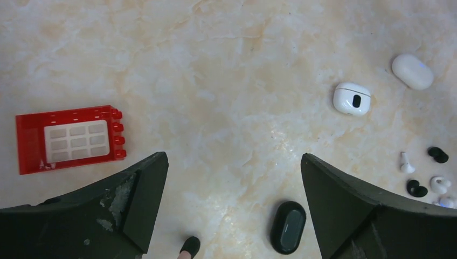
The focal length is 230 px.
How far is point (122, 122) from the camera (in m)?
0.296
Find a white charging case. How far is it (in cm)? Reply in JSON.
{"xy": [351, 96], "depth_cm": 32.8}
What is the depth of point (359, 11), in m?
0.377
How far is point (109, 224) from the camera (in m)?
0.083
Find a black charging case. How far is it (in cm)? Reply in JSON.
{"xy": [289, 221], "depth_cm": 29.3}
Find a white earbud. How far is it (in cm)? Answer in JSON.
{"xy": [440, 183], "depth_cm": 35.6}
